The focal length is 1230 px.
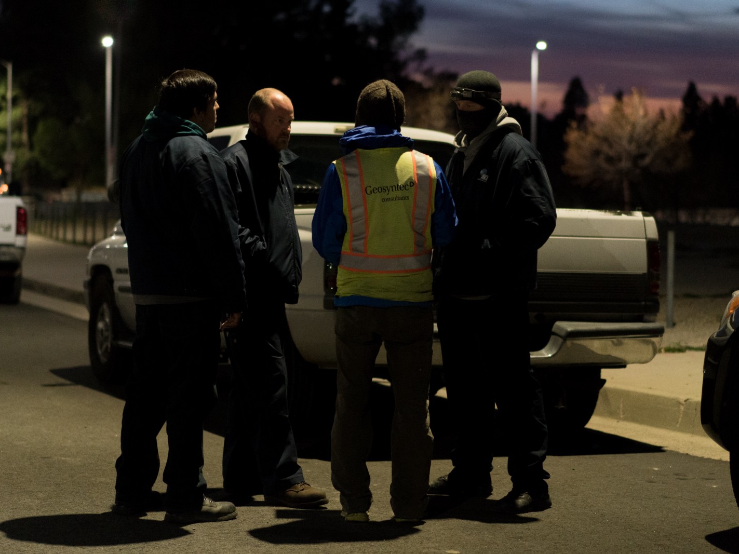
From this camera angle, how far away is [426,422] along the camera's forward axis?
17.6 ft

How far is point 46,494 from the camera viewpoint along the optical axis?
5881 millimetres

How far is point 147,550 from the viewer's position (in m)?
4.90

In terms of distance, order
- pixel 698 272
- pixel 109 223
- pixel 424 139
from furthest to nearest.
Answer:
pixel 109 223
pixel 698 272
pixel 424 139

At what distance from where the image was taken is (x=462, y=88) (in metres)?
5.75

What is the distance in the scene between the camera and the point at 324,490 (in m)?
5.97

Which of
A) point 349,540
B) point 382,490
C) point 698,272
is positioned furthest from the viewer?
point 698,272

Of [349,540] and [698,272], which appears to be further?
[698,272]

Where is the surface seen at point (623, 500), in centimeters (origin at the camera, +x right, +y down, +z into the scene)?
(123, 108, 595)

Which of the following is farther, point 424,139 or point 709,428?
point 424,139

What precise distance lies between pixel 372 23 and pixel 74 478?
61866mm

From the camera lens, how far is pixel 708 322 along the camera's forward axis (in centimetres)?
1320

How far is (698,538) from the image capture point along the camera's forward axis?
521cm

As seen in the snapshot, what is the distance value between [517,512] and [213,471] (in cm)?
179

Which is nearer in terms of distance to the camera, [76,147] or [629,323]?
[629,323]

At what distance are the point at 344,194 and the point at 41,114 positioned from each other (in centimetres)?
6994

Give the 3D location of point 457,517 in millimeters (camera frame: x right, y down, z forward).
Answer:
(397, 1089, 5560)

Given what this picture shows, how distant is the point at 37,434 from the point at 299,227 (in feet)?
6.77

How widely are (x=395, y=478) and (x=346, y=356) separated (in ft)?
1.89

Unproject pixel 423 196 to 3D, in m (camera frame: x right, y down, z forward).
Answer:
(0.23, -0.34, 5.26)

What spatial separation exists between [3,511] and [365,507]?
1.63 m

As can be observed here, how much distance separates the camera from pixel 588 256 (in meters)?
7.00

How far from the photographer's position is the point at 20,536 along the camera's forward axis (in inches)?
200
